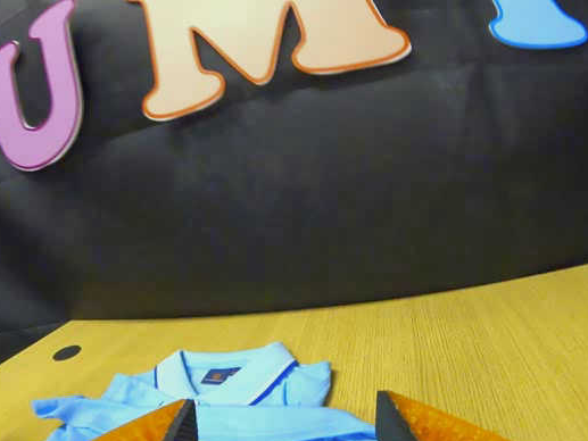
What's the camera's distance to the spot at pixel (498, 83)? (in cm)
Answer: 40.7
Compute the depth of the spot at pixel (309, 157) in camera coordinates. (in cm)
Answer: 46.2
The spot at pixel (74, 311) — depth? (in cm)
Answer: 56.4
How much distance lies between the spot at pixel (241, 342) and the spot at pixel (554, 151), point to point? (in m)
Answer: 0.530
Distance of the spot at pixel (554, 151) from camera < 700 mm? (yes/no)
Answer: Yes.
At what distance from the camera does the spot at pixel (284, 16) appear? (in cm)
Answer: 42.9
